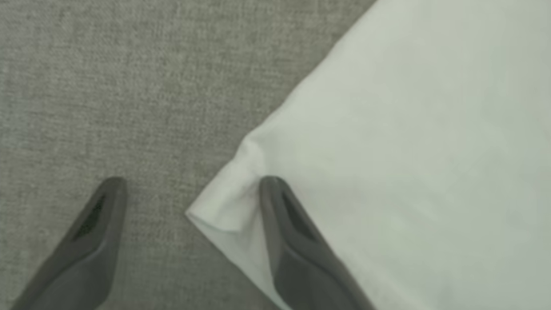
[request] Tell me how far into the scene the white sleeve located at (469, 172) sits, measured from the camera. (Unit: meters) Round it.
[reply] 0.10 m
[request] What's the length of the vector from point (327, 196) to the white sleeve located at (469, 172)? (Unit: meters) Round it.
[reply] 0.03 m
[request] Between point (243, 181) and point (543, 17), how far is it? (Unit: meters) Round it.
[reply] 0.08 m
[request] Let me know whether point (356, 47) is farther from the camera than 0.06 m.
[reply] yes
[request] From this vantage point, how far off is point (65, 228)? (Unit: meters) Round it.
[reply] 0.10 m
